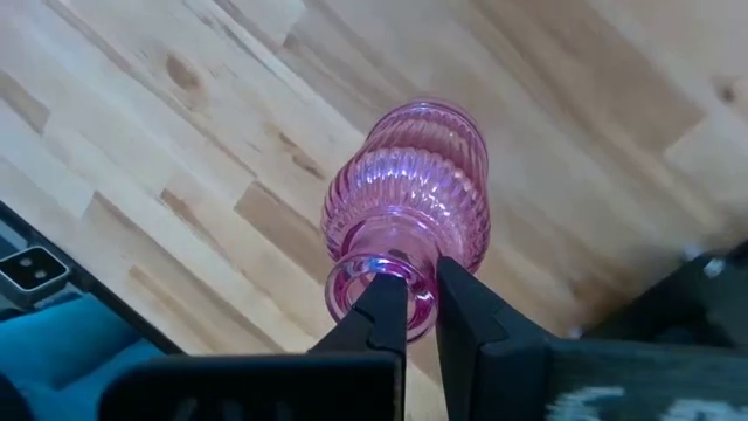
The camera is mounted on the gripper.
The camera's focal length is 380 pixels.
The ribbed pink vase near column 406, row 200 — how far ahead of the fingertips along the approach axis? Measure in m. 0.018 meters
